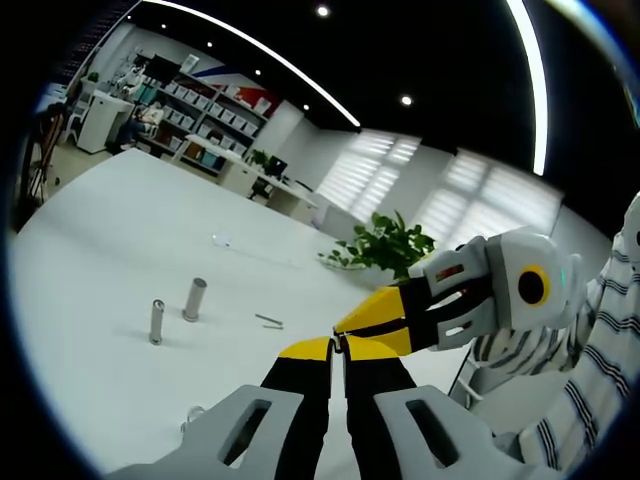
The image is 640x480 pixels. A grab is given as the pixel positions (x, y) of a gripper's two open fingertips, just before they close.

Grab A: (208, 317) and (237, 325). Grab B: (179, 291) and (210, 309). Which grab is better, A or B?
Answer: B

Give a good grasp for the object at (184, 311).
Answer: [[181, 293], [208, 305]]

